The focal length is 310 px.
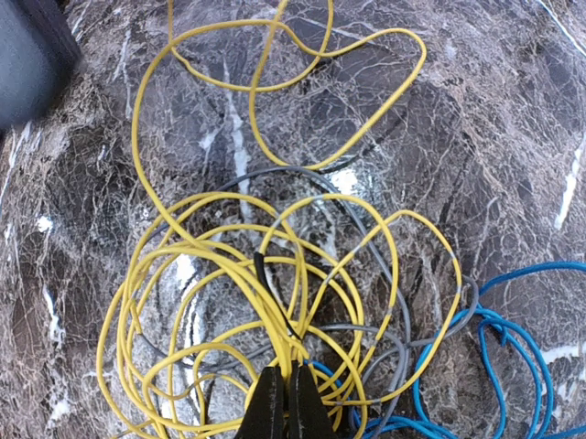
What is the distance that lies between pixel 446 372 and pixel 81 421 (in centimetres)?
16.1

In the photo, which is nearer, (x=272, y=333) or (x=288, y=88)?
(x=272, y=333)

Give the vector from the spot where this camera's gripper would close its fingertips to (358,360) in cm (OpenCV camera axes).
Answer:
(2.5, -0.4, 0.4)

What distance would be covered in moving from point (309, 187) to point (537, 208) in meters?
0.10

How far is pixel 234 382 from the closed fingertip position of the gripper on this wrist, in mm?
21

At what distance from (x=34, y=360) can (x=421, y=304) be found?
0.610ft

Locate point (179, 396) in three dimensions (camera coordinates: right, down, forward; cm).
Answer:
(-3.9, 6.6, 10.1)

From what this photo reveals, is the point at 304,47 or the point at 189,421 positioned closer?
the point at 189,421

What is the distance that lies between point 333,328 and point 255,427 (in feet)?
0.16

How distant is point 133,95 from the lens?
14.8 centimetres

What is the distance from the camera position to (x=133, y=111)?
0.14m

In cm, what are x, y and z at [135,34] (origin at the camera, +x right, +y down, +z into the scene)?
(-9.8, -12.2, 16.5)

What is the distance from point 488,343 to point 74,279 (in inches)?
7.05

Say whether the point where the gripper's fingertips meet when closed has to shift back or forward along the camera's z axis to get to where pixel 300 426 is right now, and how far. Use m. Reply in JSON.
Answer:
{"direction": "back", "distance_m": 0.032}

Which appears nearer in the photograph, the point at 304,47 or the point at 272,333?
the point at 272,333

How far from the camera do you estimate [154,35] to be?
16.1cm

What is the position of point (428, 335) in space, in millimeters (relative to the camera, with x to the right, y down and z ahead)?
(51, 41, 99)

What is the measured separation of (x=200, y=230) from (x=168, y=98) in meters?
0.07

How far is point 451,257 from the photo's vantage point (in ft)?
0.34

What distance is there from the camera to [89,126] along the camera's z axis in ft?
0.48

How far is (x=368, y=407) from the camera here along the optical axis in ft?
0.30

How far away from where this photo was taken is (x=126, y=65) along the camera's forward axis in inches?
6.17

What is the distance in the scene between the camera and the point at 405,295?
10.4 centimetres

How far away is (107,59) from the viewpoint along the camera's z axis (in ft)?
0.53

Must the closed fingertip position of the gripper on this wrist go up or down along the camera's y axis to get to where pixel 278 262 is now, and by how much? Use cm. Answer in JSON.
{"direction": "up", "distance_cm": 3.7}
